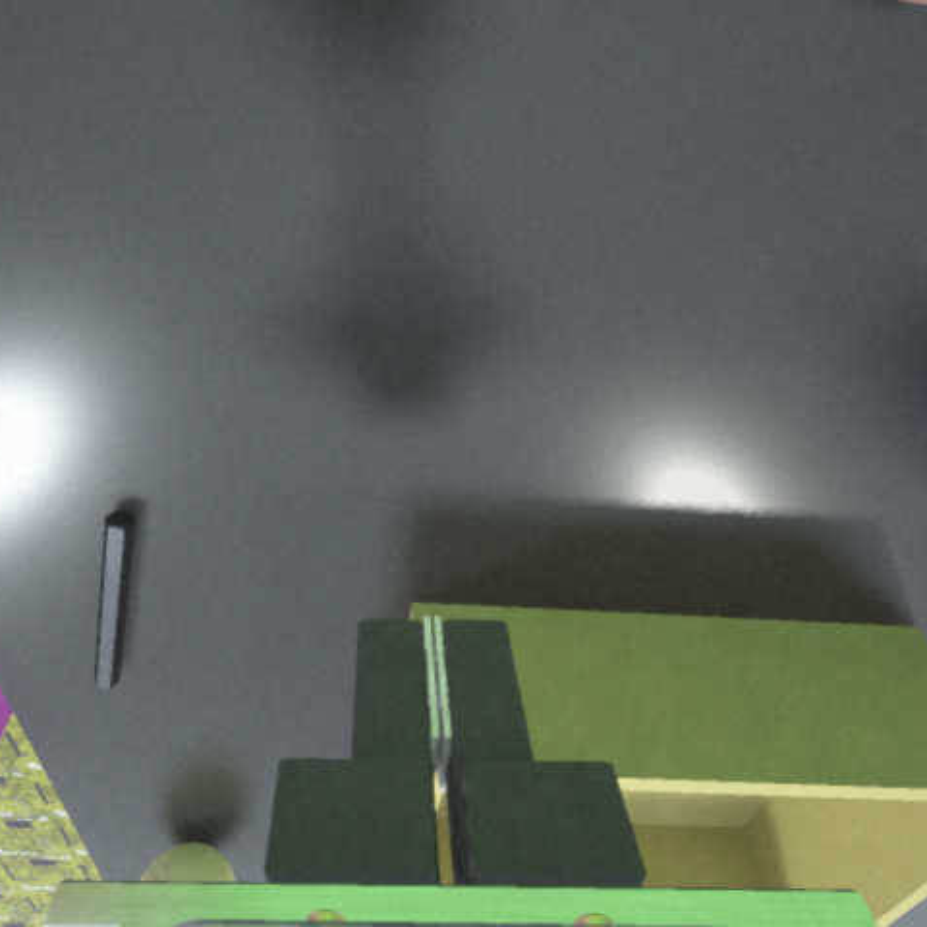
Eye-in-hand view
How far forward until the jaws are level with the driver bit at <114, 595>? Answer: 4.4 cm
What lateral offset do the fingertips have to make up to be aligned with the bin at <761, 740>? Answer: 9.2 cm to the right
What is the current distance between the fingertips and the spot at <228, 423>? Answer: 7.4 cm
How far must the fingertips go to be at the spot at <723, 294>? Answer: 10.1 cm
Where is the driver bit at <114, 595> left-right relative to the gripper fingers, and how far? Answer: 8.8 cm to the left
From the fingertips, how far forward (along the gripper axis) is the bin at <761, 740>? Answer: 1.1 cm
